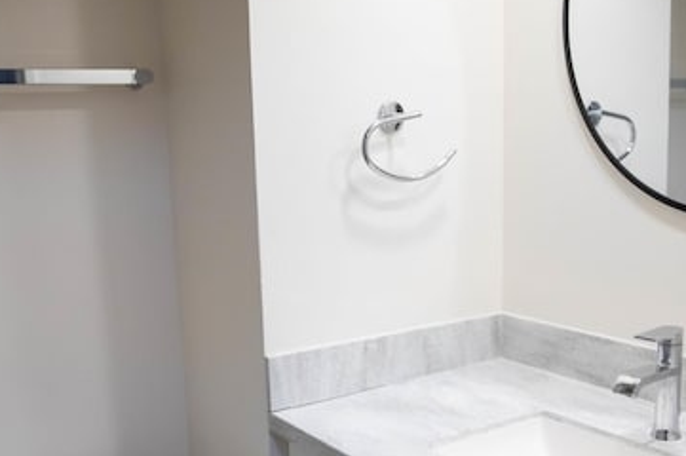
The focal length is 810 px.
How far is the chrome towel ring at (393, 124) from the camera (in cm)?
154.3
